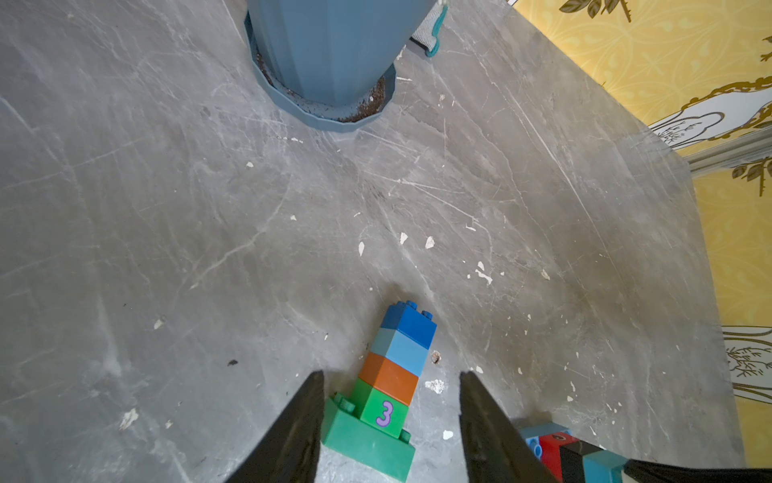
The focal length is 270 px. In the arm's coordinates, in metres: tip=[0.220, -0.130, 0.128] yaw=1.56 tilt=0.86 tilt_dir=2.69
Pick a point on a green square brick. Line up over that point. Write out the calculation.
Green square brick: pixel (383, 411)
Going straight down, the gripper lands at: (316, 351)
Gap right in the image: about 0.040 m
Gap up in the image: about -0.034 m
Image right, in the arm's axes = (cos(yaw), sin(yaw)) = (cos(1.56), sin(1.56)) = (0.011, 1.000)
Image up, in the arm's axes = (-sin(yaw), cos(yaw)) = (-1.000, 0.011)
Move = gap right * image right + gap up * image up = 0.040 * (0.011, 1.000) + (-0.034) * (-1.000, 0.011) = (0.034, 0.040) m
Goal = tip + move = (0.220, -0.130) + (0.034, 0.040) = (0.254, -0.090) m
Distance to move = sqrt(0.034^2 + 0.040^2) = 0.052 m
Lined up to begin with (within 0.02 m)? 0.052 >= 0.02, so no
